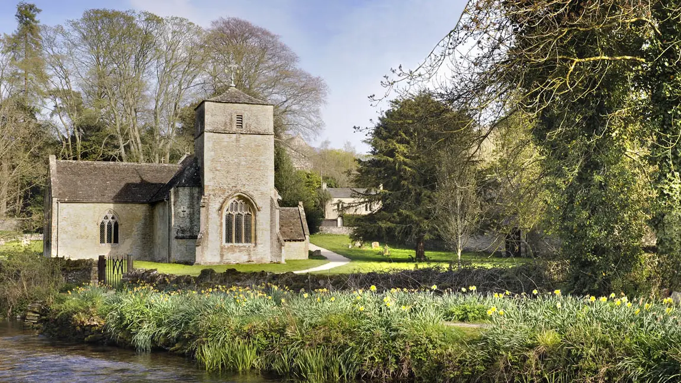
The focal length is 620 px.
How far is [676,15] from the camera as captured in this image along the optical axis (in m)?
10.5

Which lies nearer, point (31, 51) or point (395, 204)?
point (395, 204)

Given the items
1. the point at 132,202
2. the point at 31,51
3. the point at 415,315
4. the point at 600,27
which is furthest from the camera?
the point at 31,51

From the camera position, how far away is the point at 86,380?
939 cm

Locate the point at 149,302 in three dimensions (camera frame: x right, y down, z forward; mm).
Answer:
(-3963, 2304, 12789)

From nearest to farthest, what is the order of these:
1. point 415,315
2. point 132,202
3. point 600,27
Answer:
1. point 415,315
2. point 600,27
3. point 132,202

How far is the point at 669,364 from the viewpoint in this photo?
21.8 feet

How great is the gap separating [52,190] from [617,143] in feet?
102

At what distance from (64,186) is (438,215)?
21364 mm

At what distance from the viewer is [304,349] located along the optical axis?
9289mm

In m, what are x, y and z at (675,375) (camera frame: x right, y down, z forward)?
(3.50, 1.92, 6.42)

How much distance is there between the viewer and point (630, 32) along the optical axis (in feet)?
38.0

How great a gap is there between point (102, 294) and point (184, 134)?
116ft

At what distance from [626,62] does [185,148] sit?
124ft

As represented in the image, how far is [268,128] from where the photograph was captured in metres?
32.9

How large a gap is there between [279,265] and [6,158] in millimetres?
14077

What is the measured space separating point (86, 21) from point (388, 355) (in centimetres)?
4073

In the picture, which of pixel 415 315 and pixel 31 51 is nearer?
pixel 415 315

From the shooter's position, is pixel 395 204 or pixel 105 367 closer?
pixel 105 367

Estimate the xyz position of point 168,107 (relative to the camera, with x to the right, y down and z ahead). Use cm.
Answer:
(-1309, -638, 4691)

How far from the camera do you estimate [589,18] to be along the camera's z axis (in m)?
10.6

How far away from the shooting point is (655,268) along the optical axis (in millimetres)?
11734

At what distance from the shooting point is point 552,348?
742cm
